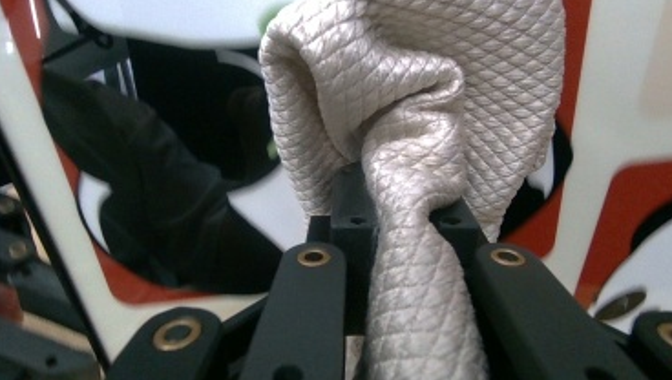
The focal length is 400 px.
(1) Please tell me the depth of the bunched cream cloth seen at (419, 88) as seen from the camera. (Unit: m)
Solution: 0.084
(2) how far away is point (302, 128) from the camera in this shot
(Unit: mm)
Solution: 89
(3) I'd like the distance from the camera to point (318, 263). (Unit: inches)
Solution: 2.8
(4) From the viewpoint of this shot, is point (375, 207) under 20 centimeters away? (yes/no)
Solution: yes
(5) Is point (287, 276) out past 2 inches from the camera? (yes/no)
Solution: yes
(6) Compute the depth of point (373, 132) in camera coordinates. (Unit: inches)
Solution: 3.5
